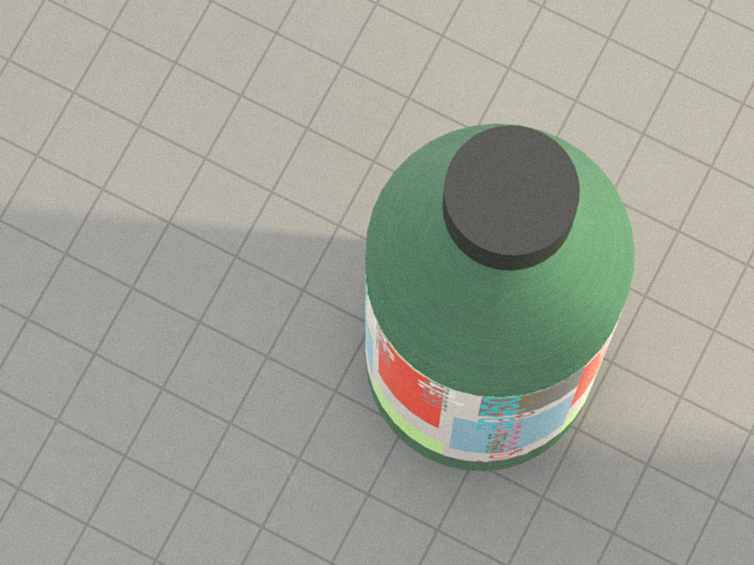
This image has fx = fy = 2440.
### I'd like to know the distance between the spot at (525, 315) and the bottle @ (492, 293).
Estimated: 11 millimetres.

### Distance of the spot at (581, 296) relative to the spot at (640, 389)?
Roughly 133 millimetres in a straight line.

### camera to the spot at (640, 389) distance pls
Roughly 696 millimetres from the viewpoint.

